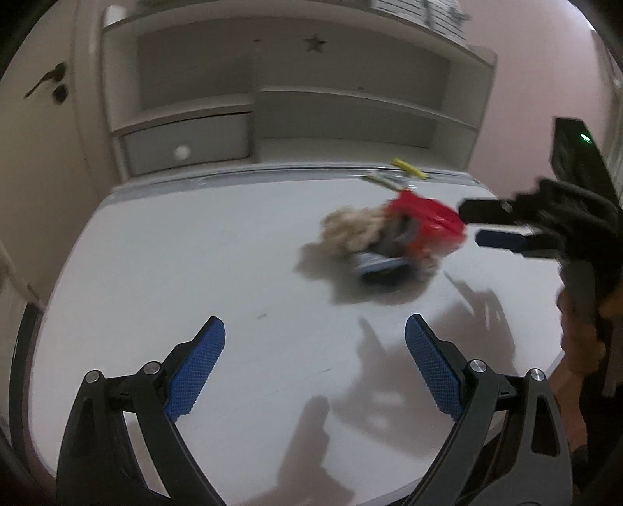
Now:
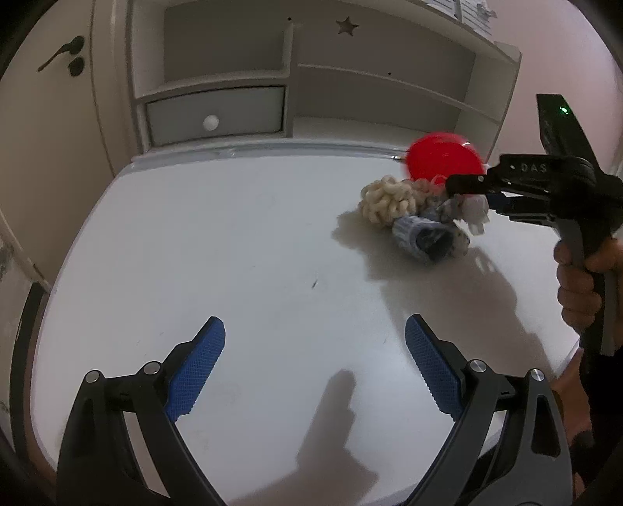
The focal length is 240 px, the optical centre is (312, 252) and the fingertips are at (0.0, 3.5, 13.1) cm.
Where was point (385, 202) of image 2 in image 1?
[343, 235]
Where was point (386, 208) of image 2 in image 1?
[344, 241]
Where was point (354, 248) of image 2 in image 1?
[314, 279]
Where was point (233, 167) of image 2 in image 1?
[203, 198]
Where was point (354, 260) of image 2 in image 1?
[314, 291]
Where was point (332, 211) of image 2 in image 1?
[295, 242]
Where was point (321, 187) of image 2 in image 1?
[284, 216]
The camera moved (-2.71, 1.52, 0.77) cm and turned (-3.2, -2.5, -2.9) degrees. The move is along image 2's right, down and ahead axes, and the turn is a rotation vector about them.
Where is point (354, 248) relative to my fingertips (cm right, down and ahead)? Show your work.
In image 1: (314, 279)
Lens distortion: small
With the camera's turn undone = (314, 279) rotated by (3.2, 2.5, 2.9) degrees = (323, 266)
Shift in x = 323 - 354 = -31 px
Pixels from centre = 323 - 312 = 11 px
Depth = (focal length * move right - pixels from centre * move ahead) / shift = (240 * (-2.71) - 11 * 0.77) / (-31) = (-650.4 - 8.47) / (-31) = -658.87 / (-31) = 21.3 cm
Right of the camera = (x - centre x) * depth / focal length = (354 - 312) * 21.3 / 240 = 3.7 cm
Down from the camera = (y - centre y) * depth / focal length = (248 - 252) * 21.3 / 240 = -0.4 cm
From the fingertips = (right, down, depth) - fingertips = (3.7, -0.4, 21.3) - (0.0, 3.5, 13.1) = (3.7, -3.9, 8.2) cm
Would the fingertips close on that exact spot? no
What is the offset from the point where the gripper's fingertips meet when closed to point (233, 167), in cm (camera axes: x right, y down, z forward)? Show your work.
In image 1: (203, 198)
Lens distortion: too large to triangulate
Estimated depth ~ 28.2 cm
Right of the camera ~ -10.1 cm
Down from the camera ~ -10.9 cm
From the fingertips = (right, down, depth) - fingertips = (-10.1, -10.9, 28.2) - (0.0, 3.5, 13.1) = (-10.1, -14.4, 15.1) cm
Would the fingertips close on that exact spot? no
